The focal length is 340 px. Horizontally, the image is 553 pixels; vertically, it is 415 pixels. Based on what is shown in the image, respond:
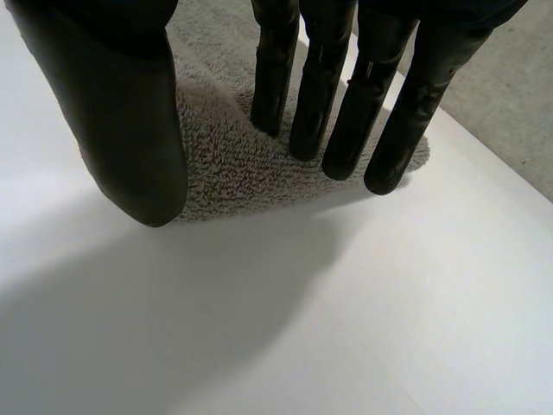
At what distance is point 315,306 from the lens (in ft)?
0.488

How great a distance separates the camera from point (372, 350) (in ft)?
0.488

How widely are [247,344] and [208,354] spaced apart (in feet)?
0.049

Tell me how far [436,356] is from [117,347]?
0.147 meters

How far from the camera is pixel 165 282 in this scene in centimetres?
12.0

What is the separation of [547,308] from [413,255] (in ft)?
0.477

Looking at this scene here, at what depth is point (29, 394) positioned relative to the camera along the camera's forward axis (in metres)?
0.086

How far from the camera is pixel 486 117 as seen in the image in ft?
1.811

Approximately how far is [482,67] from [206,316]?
1.979 feet

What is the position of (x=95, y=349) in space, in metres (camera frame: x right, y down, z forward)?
(-0.052, 0.042, 0.098)

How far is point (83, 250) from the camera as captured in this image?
0.373ft

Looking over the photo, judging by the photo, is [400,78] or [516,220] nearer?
[516,220]

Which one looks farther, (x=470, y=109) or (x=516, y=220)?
(x=470, y=109)

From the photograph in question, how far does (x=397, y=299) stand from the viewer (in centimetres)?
18.1

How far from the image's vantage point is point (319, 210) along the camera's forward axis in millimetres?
192

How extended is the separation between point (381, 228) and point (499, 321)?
9.8 cm

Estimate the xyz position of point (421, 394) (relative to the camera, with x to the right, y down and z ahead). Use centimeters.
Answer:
(6.4, 8.2, 14.5)

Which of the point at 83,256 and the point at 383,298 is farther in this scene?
the point at 383,298

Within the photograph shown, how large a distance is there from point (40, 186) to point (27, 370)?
0.062 metres

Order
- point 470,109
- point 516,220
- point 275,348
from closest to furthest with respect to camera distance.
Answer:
point 275,348, point 516,220, point 470,109

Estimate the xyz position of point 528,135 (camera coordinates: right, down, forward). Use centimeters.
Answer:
(39.9, -10.9, 52.8)

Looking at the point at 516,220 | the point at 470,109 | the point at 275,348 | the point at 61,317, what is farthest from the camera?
the point at 470,109

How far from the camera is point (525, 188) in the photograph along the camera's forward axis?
0.506 metres
